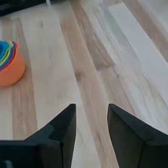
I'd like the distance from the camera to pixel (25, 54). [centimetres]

Roughly 35.4 centimetres

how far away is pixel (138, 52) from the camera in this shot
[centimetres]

Roughly 31.6 centimetres

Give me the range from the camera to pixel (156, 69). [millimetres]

Roughly 291 millimetres

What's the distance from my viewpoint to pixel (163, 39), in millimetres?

Roughly 325 millimetres

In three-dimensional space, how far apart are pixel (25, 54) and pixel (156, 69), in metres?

Roughly 0.288 metres

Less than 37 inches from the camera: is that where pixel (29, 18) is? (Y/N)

Y

